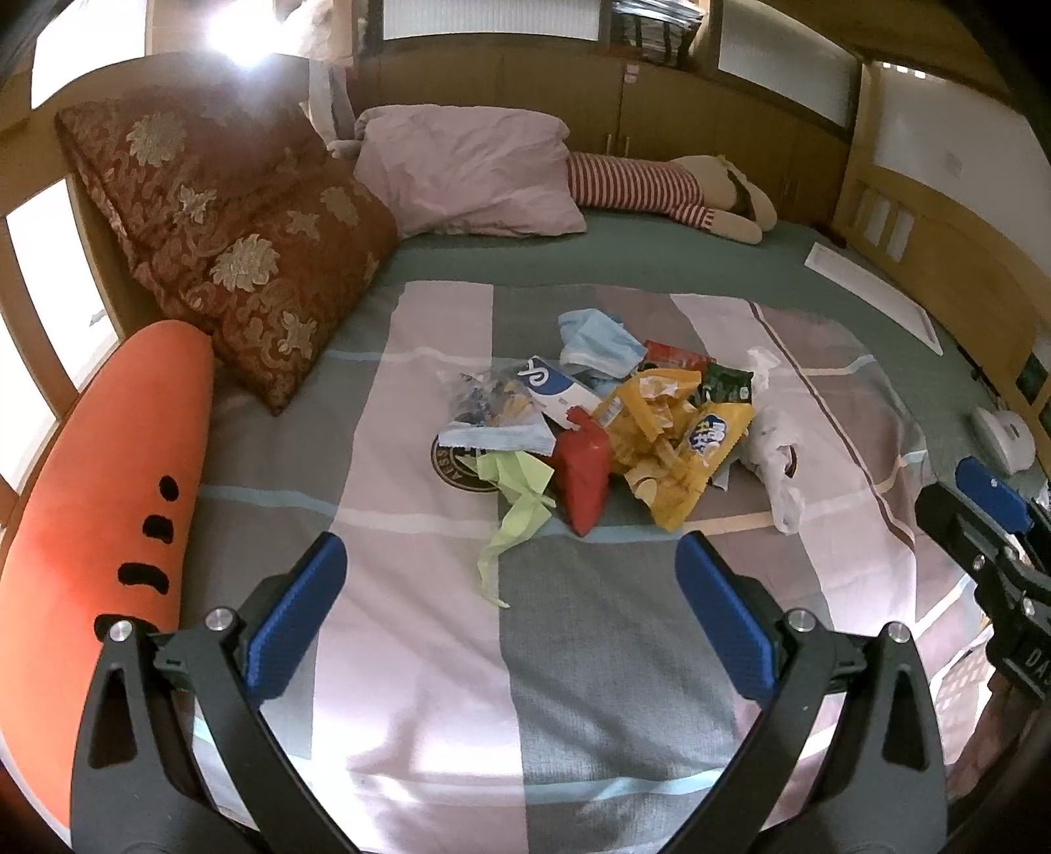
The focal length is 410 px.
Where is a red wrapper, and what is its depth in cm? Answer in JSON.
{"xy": [582, 472], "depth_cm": 29.1}
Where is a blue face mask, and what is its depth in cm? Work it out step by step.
Location: (598, 337)
Edges: (559, 329), (643, 359)
Apparent span = √((643 − 559)² + (359 − 329)²) = 89 px
Actual span ≈ 8.5 cm
Distance = focal length × actual span ÷ apparent span = 410 × 8.5 ÷ 89 = 39.2 cm
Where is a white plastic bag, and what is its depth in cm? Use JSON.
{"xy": [776, 459], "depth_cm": 29.2}
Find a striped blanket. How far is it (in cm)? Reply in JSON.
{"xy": [421, 631], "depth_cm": 23.8}
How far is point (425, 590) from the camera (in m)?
0.259
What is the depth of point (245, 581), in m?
0.246
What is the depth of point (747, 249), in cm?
81.5
